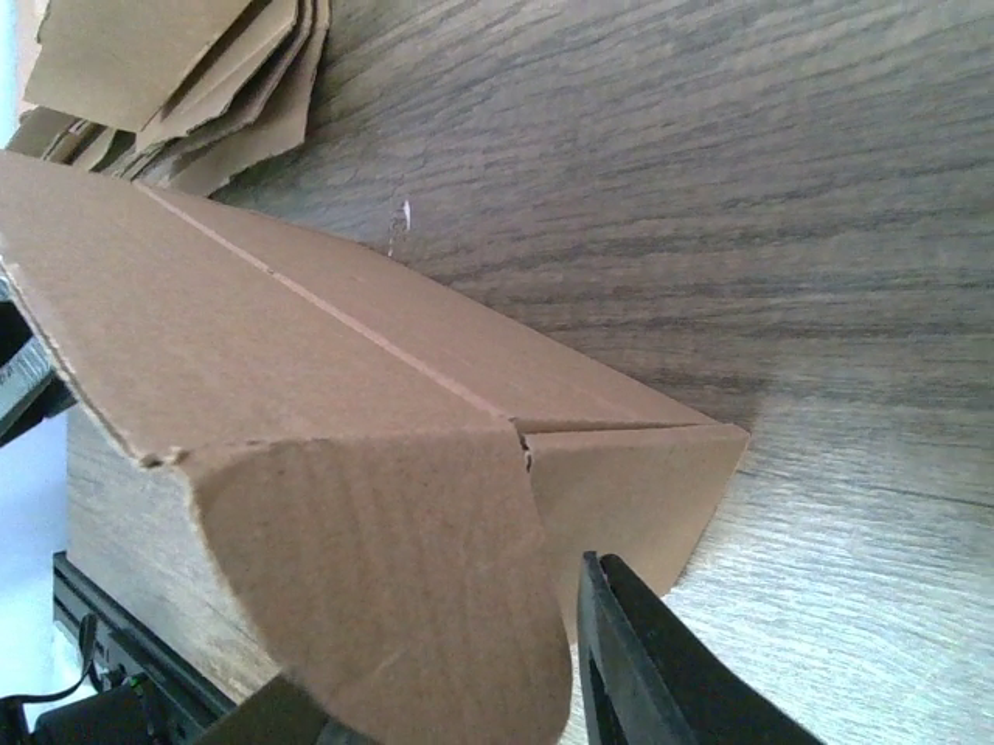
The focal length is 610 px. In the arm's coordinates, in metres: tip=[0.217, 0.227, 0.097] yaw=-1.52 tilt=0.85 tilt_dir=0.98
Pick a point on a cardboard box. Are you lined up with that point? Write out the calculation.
Cardboard box: at (401, 464)
Going straight down, the gripper lands at: (664, 533)
Error right in the picture ≈ 0.013 m, after correcting for the viewing angle (in raw pixels, the point is left of the landing spot)
Error up in the picture ≈ 0.024 m
Picture right, in the arm's axes = (cos(yaw), sin(yaw)) = (cos(-1.52), sin(-1.52)) = (0.051, -0.999)
Picture up, in the arm's axes = (-sin(yaw), cos(yaw)) = (0.999, 0.051)
Move = error right × picture right + error up × picture up = 0.013 × (0.051, -0.999) + 0.024 × (0.999, 0.051) = (0.025, -0.012) m
Goal = tip + move = (0.217, 0.227) + (0.025, -0.012) = (0.242, 0.215) m
Length of the move = √(0.025² + (-0.012)²) = 0.028 m
Lined up (within 0.02 m)? 0.028 ≥ 0.02, so no
